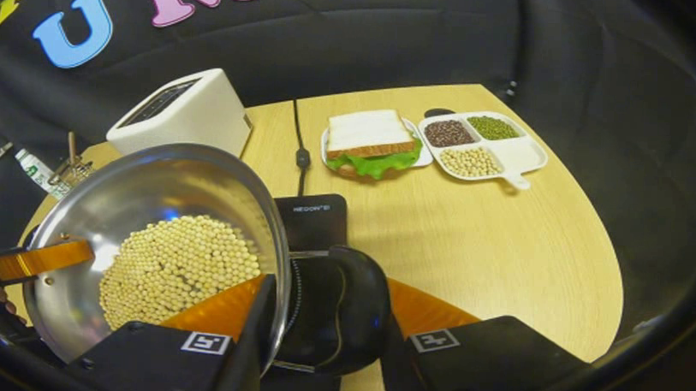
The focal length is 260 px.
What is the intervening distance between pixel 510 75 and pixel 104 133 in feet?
4.413

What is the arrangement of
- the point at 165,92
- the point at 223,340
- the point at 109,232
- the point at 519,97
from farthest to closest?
the point at 519,97 → the point at 165,92 → the point at 109,232 → the point at 223,340

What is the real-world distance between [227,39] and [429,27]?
466mm

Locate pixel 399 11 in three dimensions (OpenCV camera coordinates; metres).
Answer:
(0.132, -0.450, 0.406)

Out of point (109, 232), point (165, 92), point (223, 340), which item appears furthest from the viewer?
point (165, 92)

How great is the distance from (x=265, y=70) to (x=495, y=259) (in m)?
0.614

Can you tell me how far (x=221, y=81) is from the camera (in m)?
0.318

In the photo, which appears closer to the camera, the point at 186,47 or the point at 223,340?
the point at 223,340

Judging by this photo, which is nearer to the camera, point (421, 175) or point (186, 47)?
point (421, 175)

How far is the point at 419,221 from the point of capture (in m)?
0.269

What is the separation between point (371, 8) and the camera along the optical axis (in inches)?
15.73

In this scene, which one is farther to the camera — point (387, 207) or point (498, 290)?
point (387, 207)

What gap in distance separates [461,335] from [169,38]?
74.0 cm

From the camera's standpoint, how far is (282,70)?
530 millimetres

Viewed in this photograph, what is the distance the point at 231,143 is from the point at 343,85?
1.176ft

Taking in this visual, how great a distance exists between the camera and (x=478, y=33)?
433mm

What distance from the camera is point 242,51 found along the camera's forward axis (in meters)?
0.469

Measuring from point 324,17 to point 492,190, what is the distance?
0.494 meters

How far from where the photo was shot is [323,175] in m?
0.330

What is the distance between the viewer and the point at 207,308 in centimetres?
9.1

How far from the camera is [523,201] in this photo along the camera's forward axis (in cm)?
26.5

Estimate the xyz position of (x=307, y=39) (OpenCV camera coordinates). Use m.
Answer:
(-0.076, -0.390, 0.466)

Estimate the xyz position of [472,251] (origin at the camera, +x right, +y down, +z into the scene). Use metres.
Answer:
(0.130, 0.065, 0.235)
